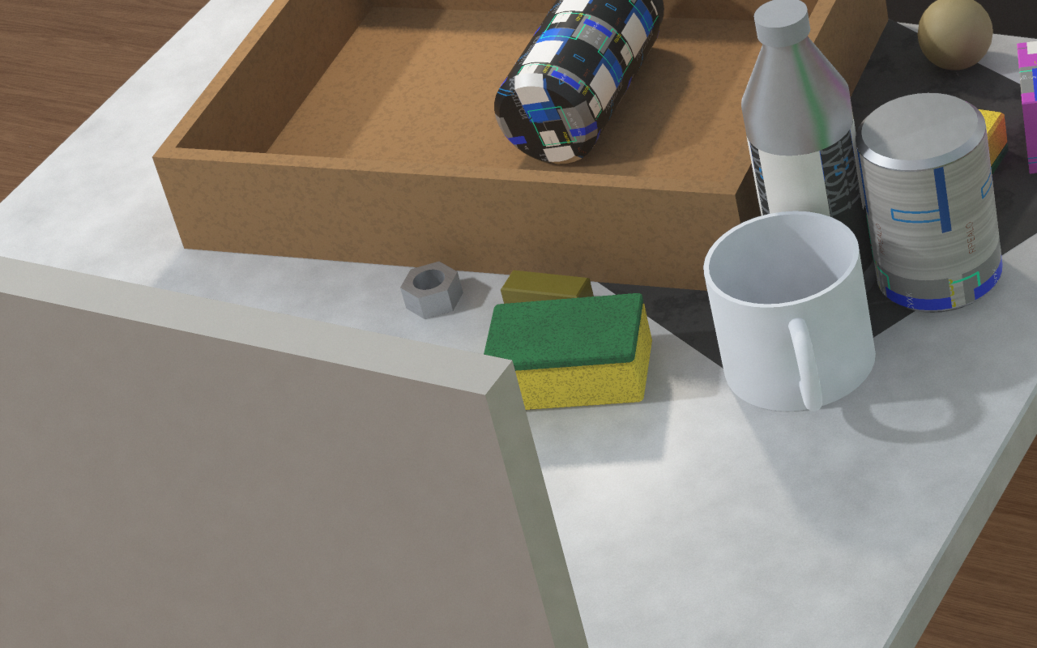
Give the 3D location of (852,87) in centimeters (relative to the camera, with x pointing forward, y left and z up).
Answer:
(176.5, -21.9, 15.6)

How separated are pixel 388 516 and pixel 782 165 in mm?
557

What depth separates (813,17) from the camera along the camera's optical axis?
1707 millimetres

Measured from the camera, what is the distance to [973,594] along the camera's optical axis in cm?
223.8

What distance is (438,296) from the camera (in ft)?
5.447

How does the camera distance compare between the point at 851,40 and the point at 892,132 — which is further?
the point at 851,40

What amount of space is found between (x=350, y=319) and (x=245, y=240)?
4.50 inches

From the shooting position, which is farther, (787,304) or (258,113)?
(258,113)

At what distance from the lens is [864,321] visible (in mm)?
1523

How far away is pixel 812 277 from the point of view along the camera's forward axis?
5.159 ft

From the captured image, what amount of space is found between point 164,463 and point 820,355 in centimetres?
51.6

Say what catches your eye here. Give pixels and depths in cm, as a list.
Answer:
- nut (431, 290): 166.2 cm
- sponge (574, 349): 155.4 cm

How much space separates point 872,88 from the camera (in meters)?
1.765

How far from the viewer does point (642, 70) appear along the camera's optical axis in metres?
1.833

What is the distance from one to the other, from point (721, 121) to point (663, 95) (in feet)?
0.183

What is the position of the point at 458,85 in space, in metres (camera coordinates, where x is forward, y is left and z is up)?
(1.866, 0.041, 0.166)

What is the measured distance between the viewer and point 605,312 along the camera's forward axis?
1.576m
